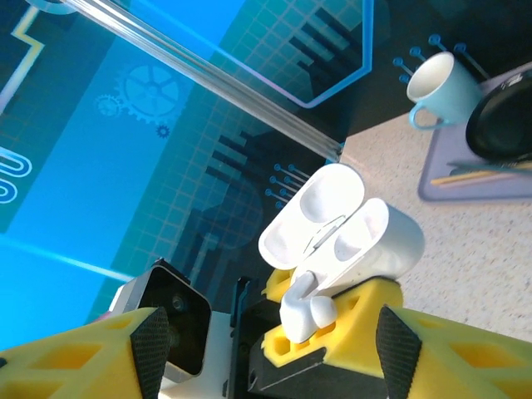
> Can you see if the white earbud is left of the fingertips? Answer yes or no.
no
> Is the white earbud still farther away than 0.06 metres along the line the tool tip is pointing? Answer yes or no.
no
